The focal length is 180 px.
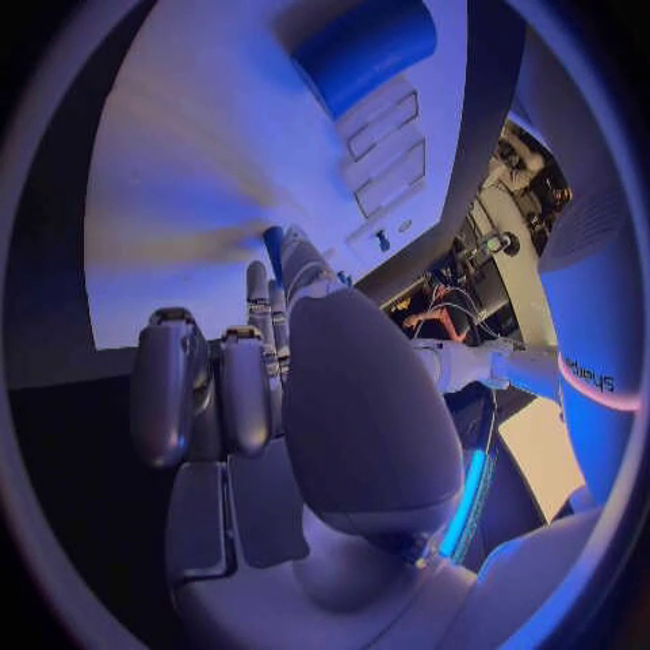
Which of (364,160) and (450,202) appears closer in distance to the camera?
(364,160)

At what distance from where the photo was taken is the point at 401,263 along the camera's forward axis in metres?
0.410

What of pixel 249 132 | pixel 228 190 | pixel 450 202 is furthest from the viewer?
pixel 450 202

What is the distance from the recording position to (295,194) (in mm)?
122

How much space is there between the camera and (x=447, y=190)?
0.674 ft

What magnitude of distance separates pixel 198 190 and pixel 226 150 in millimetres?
25

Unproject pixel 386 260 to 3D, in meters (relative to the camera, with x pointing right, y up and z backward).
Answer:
(0.132, 0.102, -0.347)

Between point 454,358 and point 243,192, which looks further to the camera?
point 454,358

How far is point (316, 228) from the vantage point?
6.60 inches

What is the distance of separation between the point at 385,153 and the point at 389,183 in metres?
0.029

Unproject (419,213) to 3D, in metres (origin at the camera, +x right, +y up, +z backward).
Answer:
(0.144, 0.130, -0.227)

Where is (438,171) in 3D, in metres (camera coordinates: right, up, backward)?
(0.138, 0.145, -0.161)

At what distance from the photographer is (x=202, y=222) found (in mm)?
98

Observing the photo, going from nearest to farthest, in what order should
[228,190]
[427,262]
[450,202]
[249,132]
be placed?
[249,132] < [228,190] < [450,202] < [427,262]

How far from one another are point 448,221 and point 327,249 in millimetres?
314

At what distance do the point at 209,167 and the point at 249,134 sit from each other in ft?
0.085

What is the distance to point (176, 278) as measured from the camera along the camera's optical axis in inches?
4.67

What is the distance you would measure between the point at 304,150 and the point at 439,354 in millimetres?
450

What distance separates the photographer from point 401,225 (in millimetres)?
233

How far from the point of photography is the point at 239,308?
216mm

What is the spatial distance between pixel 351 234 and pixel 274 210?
0.356 ft

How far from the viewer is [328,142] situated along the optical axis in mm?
97

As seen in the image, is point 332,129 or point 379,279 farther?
point 379,279
